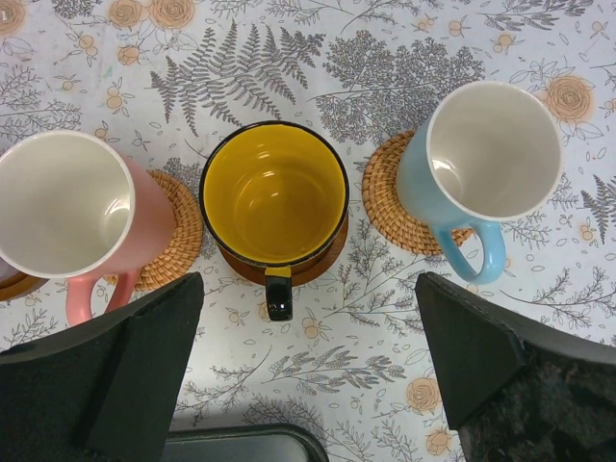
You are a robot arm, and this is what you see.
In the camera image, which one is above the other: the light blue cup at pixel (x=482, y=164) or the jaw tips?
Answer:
The light blue cup at pixel (x=482, y=164).
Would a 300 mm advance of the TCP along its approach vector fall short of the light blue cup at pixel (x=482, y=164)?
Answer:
No.
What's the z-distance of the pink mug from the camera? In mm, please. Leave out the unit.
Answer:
279
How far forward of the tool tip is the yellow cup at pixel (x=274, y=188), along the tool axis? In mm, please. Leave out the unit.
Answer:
145
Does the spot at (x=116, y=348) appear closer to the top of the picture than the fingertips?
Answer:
No.
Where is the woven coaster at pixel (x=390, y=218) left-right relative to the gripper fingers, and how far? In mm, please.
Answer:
right by 65
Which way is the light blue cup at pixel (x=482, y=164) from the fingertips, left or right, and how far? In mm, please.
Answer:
right by 127
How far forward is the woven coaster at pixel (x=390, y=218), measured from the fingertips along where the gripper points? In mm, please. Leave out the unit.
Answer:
130
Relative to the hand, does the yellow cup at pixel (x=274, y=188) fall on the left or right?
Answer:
left
